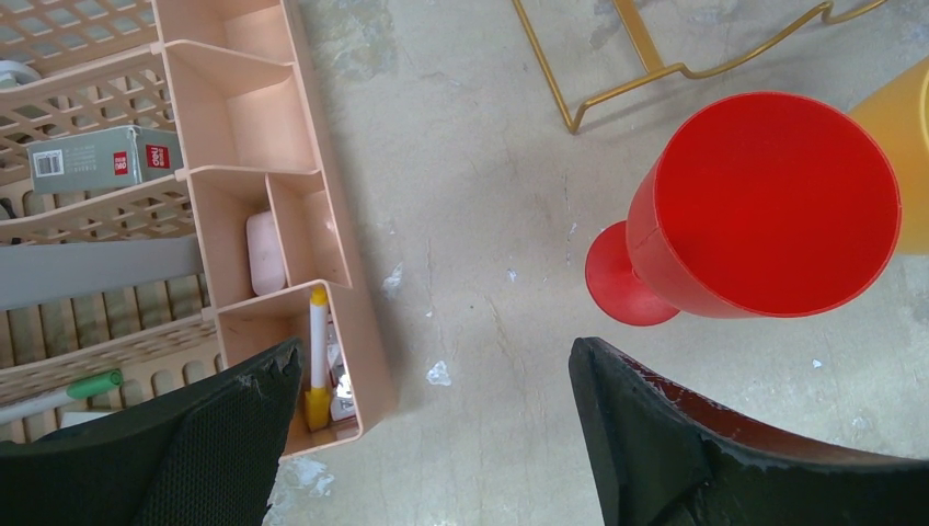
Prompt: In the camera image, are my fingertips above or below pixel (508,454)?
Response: The fingertips appear above pixel (508,454) in the camera image.

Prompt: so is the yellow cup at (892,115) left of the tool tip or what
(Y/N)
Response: N

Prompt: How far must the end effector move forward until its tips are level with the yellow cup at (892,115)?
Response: It's 0.08 m.

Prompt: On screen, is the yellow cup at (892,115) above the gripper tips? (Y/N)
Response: Y.

